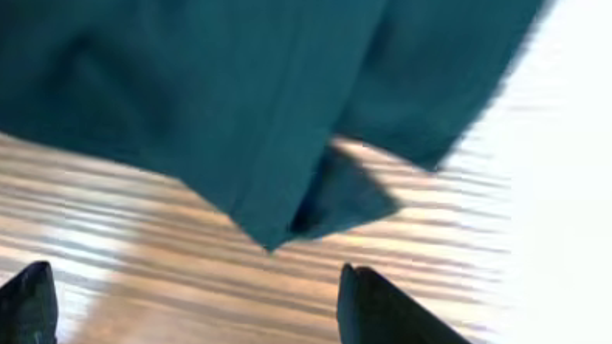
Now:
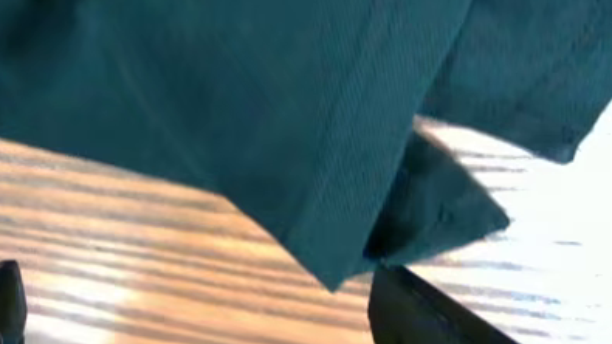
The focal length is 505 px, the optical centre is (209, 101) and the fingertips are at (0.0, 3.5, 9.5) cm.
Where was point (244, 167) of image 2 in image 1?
[201, 167]
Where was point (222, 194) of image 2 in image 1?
[186, 184]
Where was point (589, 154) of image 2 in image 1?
[453, 165]
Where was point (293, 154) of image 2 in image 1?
[239, 157]
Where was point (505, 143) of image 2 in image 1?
[394, 156]
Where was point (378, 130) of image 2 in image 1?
[296, 149]
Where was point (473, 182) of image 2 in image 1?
[372, 181]
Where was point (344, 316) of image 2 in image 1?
[286, 267]
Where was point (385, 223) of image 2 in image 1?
[304, 209]
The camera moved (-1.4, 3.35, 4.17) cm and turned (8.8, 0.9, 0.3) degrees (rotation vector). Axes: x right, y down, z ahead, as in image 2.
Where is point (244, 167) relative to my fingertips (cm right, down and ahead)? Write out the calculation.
Match in image 1: (201, 167)
Lens distortion: small
With the camera's turn undone = (201, 167) rotated by (-8.8, -0.9, -0.3) degrees = (193, 248)
Disparity in y = 248 − 167 = 81 px
Pixels from centre = 248 − 101 = 147 px
Depth = (focal length × move down − pixels from centre × move ahead) ÷ disparity = (505 × 3.35 − 147 × 4.17) ÷ 81 = (1691.75 − 612.99) ÷ 81 = 1078.76 ÷ 81 = 13.3 cm
Right of the camera = (x − centre x) × depth ÷ focal length = (244 − 209) × 13.3 ÷ 505 = 0.9 cm
Down from the camera = (y − centre y) × depth ÷ focal length = (167 − 101) × 13.3 ÷ 505 = 1.7 cm
Offset = (right, down, depth) − fingertips = (0.9, 1.7, 13.3) − (0.0, 3.5, 9.5) = (0.9, -1.8, 3.8) cm
If I closed now, would that point be between the fingertips? no
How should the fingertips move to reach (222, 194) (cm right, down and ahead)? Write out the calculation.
Match in image 1: (186, 184)
Lens distortion: small
With the camera's turn undone = (186, 184) rotated by (-8.8, -0.9, -0.3) degrees = (178, 267)
Disparity in y = 267 − 194 = 73 px
Pixels from centre = 267 − 101 = 166 px
Depth = (focal length × move down − pixels from centre × move ahead) ÷ disparity = (505 × 3.35 − 166 × 4.17) ÷ 73 = (1691.75 − 692.22) ÷ 73 = 999.53 ÷ 73 = 13.7 cm
Right of the camera = (x − centre x) × depth ÷ focal length = (222 − 209) × 13.7 ÷ 505 = 0.4 cm
Down from the camera = (y − centre y) × depth ÷ focal length = (194 − 101) × 13.7 ÷ 505 = 2.5 cm
Offset = (right, down, depth) − fingertips = (0.4, 2.5, 13.7) − (0.0, 3.5, 9.5) = (0.4, -1.0, 4.2) cm
If I closed now, would that point be between the fingertips? no
